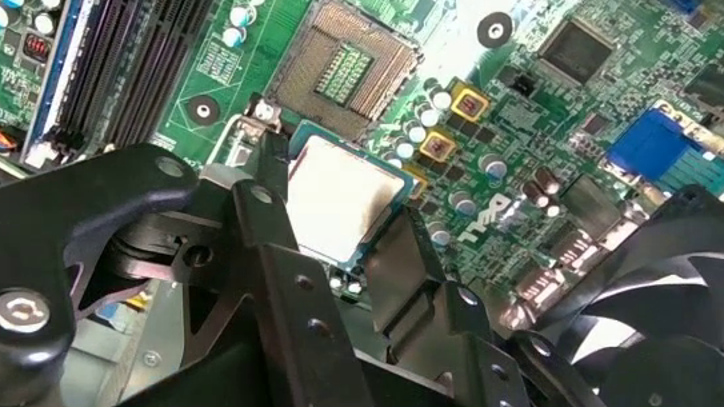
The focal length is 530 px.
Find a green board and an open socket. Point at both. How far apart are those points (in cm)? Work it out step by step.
Green board: pixel (538, 142), depth ~ 20.1 cm
Open socket: pixel (344, 63), depth ~ 18.2 cm
Gap across the image ~ 8.0 cm
Depth gap = 20.1 - 18.2 = 1.9 cm
Total distance = sqrt(gap across the image**2 + depth gap**2) = sqrt(8.0**2 + 1.9**2) = 8.2 cm
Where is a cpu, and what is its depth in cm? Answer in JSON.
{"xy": [347, 198], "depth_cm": 15.2}
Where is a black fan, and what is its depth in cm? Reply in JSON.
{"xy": [658, 356], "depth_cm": 14.1}
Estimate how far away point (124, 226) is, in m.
0.100
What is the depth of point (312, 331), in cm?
7.9
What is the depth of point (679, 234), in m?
0.152
